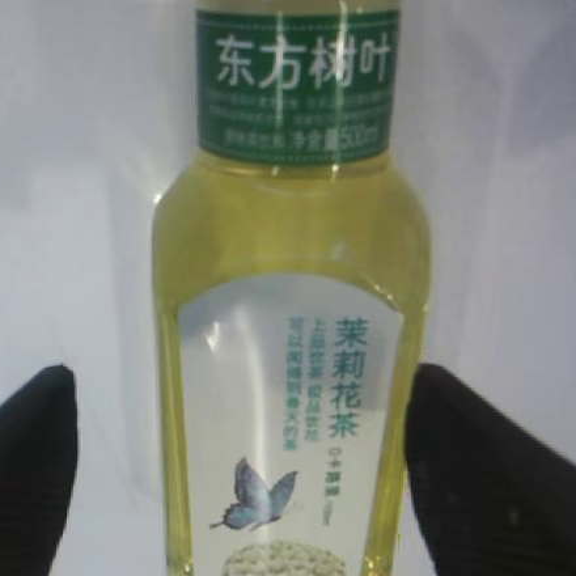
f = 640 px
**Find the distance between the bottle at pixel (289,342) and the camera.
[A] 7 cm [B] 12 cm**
[B] 12 cm

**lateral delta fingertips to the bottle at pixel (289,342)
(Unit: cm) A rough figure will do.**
right by 1 cm

